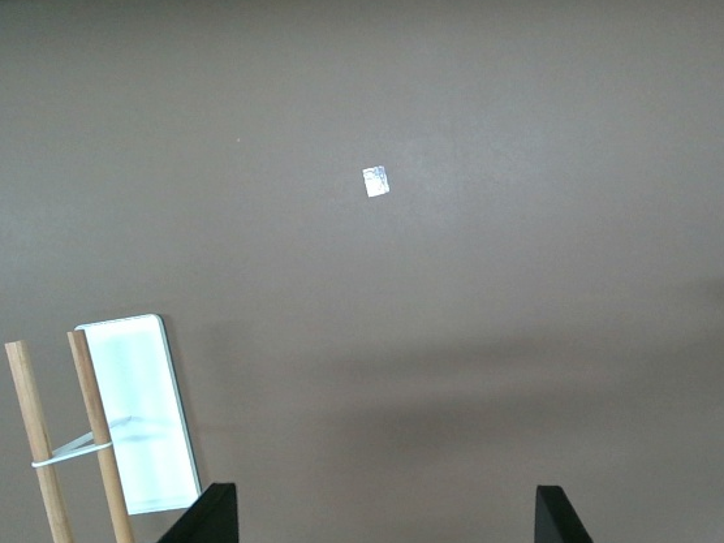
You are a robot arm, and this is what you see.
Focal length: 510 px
Operator: The small white tag at (374, 175) — how much sideways and how much up or down to line up? Reply in plain English.
Robot: Before approaching the small white tag at (374, 175), the arm must first move 4.1 cm left and 16.9 cm up.
Operator: How far forward until the jaws are level with the small white tag at (374, 175)? Reply in plain English.
Robot: Looking down the gripper's axis, the fingertips are behind the small white tag at (374, 175) by 40.7 cm.
